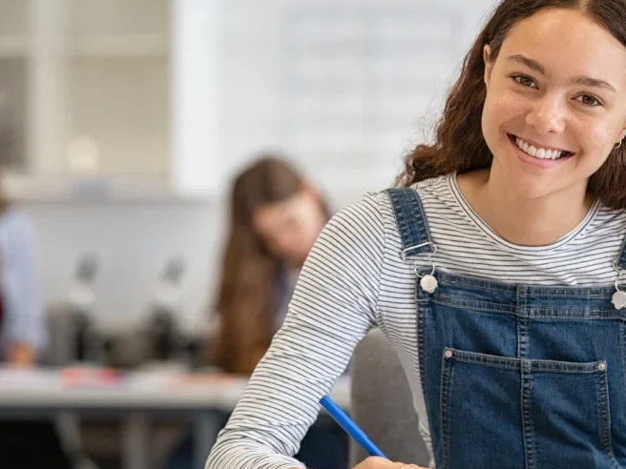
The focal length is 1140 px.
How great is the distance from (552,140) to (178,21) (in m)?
3.37

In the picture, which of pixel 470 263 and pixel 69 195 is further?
pixel 69 195

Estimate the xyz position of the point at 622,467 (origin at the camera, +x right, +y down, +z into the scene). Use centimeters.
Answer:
(36, 27, 129)

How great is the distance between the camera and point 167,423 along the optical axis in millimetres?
4359

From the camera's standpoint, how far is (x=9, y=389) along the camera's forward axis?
2.79 m

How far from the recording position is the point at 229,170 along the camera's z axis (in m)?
4.60

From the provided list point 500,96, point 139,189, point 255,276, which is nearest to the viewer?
point 500,96

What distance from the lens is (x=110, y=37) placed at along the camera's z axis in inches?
178

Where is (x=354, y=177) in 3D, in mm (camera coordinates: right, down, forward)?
(164, -224, 4486)

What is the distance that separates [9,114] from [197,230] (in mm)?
862

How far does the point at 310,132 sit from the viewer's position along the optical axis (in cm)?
453

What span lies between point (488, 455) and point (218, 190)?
334 cm

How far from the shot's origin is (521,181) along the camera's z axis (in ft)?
4.06

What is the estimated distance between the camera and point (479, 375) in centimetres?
129

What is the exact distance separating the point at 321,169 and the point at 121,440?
4.24 feet

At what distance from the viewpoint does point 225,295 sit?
304 cm

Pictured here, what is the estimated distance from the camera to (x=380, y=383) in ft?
4.94

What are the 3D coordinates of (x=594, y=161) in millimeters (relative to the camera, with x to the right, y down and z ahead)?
(307, -80, 1226)

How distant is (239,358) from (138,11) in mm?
1987

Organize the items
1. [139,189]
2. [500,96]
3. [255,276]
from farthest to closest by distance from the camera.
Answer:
[139,189], [255,276], [500,96]

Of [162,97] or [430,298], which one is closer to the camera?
[430,298]

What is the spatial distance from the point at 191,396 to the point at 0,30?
2.44m

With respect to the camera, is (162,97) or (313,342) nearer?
(313,342)
